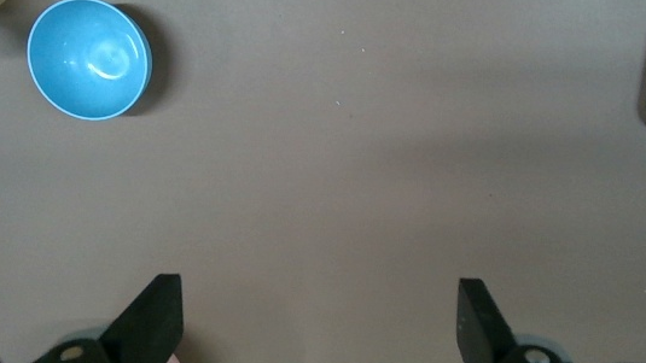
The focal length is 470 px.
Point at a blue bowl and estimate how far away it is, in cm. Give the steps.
Position in the image: (87, 51)
Endpoints: (47, 99), (128, 18)
Span in pixels = sqrt((128 - 47)^2 + (99 - 18)^2) = 115 px
Real span ≈ 13.2 cm
Distance = focal length * real span / span in pixels = 470 * 13.2 / 115 = 53.9 cm
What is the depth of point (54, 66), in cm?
53.2
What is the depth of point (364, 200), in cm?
59.9
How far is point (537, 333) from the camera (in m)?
0.63
